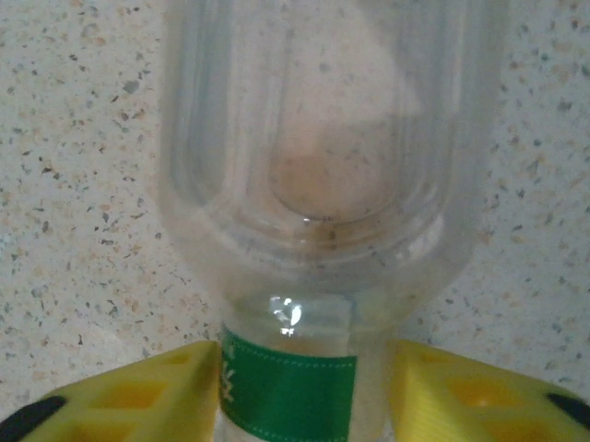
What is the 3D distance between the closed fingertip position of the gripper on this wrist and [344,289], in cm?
2.6

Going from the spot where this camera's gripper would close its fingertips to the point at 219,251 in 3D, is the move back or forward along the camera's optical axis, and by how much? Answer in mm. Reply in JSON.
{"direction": "forward", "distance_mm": 21}

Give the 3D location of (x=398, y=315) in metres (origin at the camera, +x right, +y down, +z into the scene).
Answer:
(0.031, 0.027, 0.109)

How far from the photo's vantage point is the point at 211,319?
11.4 centimetres

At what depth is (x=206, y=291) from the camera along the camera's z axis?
0.374 feet

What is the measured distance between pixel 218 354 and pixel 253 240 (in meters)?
0.036

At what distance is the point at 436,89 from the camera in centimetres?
10.8

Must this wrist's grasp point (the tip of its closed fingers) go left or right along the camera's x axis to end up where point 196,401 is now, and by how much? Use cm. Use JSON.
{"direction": "left", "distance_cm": 2.2}

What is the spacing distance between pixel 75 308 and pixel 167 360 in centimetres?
5.9

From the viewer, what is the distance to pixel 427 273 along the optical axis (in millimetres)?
109

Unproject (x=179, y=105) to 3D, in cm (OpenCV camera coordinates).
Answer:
(-3.7, -3.8, 11.5)

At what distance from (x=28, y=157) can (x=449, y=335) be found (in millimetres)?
147

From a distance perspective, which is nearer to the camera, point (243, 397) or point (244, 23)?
point (243, 397)

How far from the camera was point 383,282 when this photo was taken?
0.359 feet

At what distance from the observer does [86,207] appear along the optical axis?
0.385 feet

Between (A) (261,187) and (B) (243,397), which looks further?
(A) (261,187)

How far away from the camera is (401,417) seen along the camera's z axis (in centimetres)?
8.0

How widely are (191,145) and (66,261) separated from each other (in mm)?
56

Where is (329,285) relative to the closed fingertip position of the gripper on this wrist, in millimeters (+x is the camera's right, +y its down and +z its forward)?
(9, -16, 18)

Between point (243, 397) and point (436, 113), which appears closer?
point (243, 397)

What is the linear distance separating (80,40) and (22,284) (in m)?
0.083

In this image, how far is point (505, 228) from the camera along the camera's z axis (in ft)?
0.350

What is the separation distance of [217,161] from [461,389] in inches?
3.51

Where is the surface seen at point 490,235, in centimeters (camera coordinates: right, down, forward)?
(5.8, 0.3, 10.7)

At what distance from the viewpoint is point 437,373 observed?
70mm
